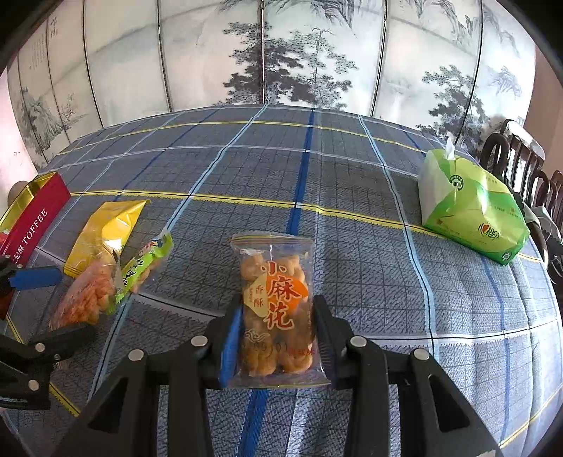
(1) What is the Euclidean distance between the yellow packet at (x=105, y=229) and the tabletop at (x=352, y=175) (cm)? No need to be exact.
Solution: Approximately 25 cm
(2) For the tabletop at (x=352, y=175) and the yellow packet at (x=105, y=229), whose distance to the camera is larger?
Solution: The tabletop
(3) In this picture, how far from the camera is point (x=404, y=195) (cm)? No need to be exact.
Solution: Approximately 21 cm
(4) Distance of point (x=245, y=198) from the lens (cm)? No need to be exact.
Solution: Approximately 19 cm
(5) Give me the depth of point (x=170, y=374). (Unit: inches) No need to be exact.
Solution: Approximately 2 in
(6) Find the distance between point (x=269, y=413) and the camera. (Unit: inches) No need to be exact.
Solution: Approximately 3 in
